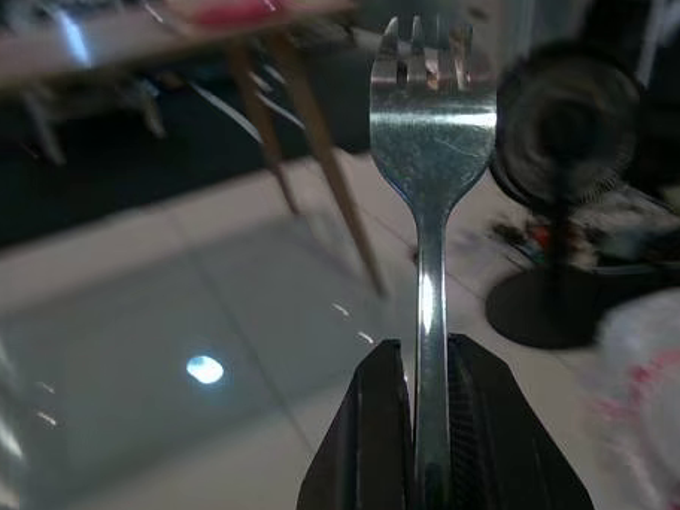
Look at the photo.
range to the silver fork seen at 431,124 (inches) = 4.8
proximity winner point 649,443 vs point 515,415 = point 515,415
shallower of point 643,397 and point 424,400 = point 424,400
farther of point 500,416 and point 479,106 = point 479,106
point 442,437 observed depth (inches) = 3.0
